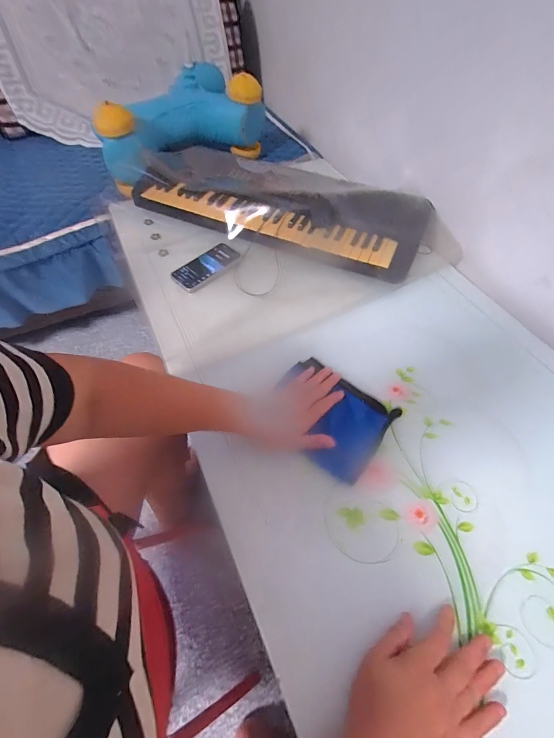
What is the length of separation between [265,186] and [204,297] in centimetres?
35.8

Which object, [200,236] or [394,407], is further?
[200,236]

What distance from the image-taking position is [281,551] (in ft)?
1.493

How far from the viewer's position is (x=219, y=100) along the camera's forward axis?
3.153 feet

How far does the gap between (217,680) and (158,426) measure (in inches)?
27.15

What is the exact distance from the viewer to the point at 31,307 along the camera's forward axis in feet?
3.291

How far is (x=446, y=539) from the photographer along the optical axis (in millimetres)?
438

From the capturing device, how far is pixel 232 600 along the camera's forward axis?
793 mm

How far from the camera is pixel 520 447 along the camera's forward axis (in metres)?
0.539

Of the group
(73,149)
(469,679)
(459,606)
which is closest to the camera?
(469,679)

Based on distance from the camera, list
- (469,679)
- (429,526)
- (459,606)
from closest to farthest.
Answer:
(469,679) → (459,606) → (429,526)

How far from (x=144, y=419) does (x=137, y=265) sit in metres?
0.489

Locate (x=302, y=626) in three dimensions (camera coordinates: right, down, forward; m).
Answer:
(0.033, 0.333, 0.406)

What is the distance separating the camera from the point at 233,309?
65.2cm

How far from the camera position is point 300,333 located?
62.8 cm

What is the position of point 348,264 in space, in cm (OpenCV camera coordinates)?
(16.2, -23.6, 71.0)

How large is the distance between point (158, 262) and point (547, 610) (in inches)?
35.90

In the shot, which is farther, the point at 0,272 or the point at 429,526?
the point at 0,272

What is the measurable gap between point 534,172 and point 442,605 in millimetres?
868

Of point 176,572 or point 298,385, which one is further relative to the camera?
point 176,572

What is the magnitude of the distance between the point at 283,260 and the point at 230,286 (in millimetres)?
142

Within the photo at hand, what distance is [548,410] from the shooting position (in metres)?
0.558

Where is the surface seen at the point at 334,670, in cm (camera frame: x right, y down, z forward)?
(6.7, 35.2, 36.6)
